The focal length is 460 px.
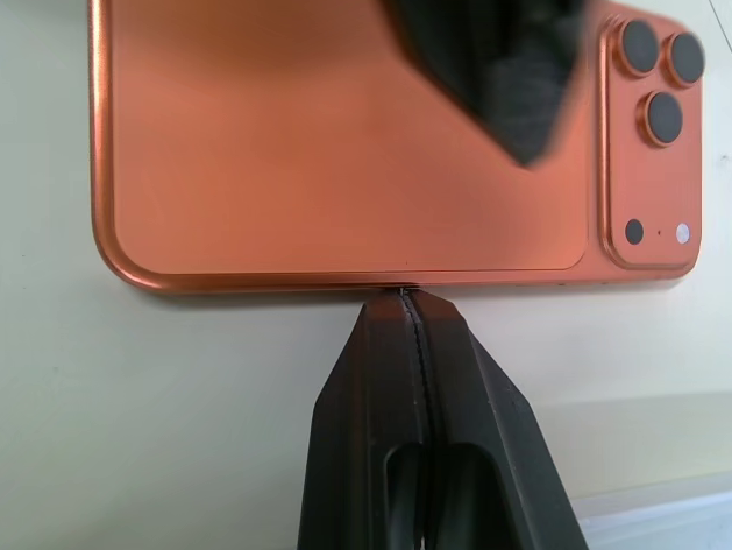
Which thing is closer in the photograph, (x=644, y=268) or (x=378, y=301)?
(x=378, y=301)

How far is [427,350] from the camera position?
0.070 metres

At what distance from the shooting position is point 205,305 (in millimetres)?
92

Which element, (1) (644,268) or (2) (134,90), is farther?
(1) (644,268)

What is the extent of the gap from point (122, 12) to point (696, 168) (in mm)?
154

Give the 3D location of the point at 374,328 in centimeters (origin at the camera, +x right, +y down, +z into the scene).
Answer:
(0.1, 0.8, 7.3)

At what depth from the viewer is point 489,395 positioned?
0.209ft

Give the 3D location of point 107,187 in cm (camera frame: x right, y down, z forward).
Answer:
(-4.4, -1.5, 7.7)

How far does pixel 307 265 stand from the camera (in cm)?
8.6

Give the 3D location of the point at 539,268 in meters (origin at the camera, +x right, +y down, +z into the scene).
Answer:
(0.042, -0.002, 0.111)

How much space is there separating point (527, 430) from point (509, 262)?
0.166ft

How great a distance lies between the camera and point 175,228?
8.1 cm

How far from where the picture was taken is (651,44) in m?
0.128

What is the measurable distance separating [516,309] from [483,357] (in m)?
0.051

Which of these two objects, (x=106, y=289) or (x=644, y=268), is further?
(x=644, y=268)

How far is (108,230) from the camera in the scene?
0.078 metres

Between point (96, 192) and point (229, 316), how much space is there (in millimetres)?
33

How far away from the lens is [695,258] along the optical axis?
135 millimetres

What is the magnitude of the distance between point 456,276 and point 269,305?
0.130 ft

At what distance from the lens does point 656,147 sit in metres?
0.129

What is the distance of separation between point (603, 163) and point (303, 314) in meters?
0.089
